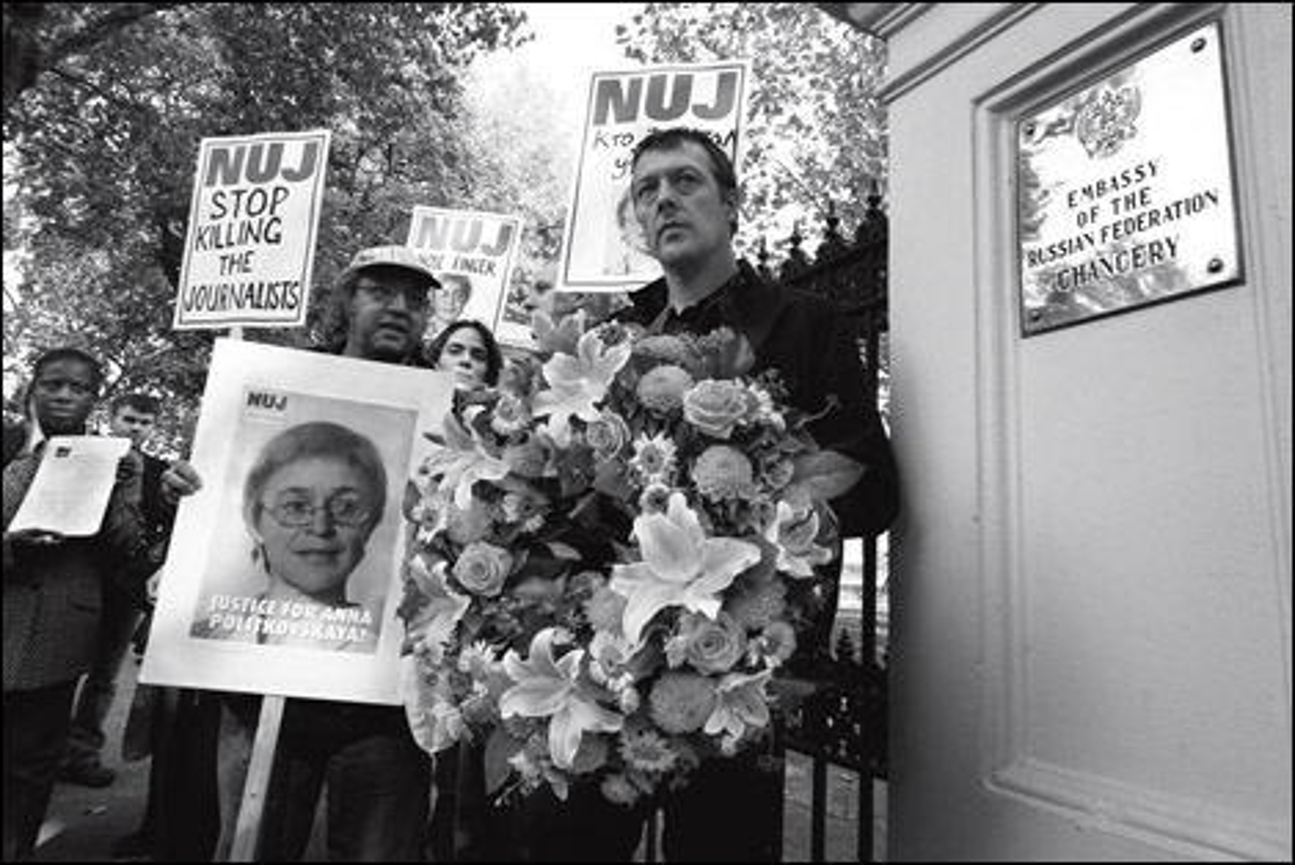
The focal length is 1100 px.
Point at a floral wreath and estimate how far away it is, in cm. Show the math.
Position in the image: (610, 560)
Endpoints: (494, 791), (726, 329)
Size in pixels = sqrt((726 - 494)**2 + (791 - 329)**2) = 517 px
Real size ~ 73.1 cm
Distance = focal length * real size / size in pixels = 1100 * 73.1 / 517 = 155.5 cm
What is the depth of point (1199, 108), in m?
1.55
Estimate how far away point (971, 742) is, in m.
1.70
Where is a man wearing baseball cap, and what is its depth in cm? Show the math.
Position in the image: (384, 307)
Endpoints: (367, 359), (400, 246)
Size in pixels = sqrt((400 - 367)**2 + (359 - 246)**2) = 118 px
Real size ~ 26.3 cm
Distance = focal length * real size / size in pixels = 1100 * 26.3 / 118 = 245.2 cm
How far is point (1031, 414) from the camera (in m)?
1.69
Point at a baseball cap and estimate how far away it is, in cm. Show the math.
Position in the image: (392, 260)
Endpoints: (351, 260), (431, 265)
Size in pixels = sqrt((431 - 351)**2 + (265 - 260)**2) = 80 px
Real size ~ 18.3 cm
Distance = focal length * real size / size in pixels = 1100 * 18.3 / 80 = 251.6 cm
